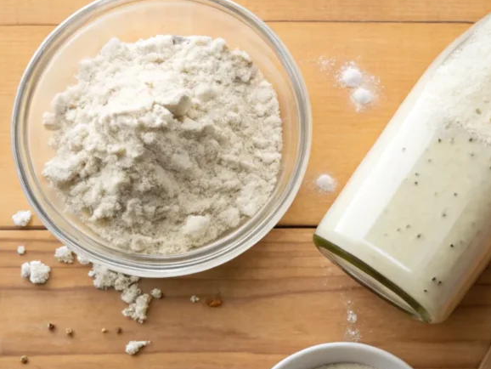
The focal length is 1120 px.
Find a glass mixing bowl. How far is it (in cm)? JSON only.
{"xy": [133, 27], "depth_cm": 64.9}
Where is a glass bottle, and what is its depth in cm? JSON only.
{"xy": [471, 145], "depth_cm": 58.5}
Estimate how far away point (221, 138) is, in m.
0.60
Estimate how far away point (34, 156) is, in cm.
63.5
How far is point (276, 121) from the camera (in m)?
0.64
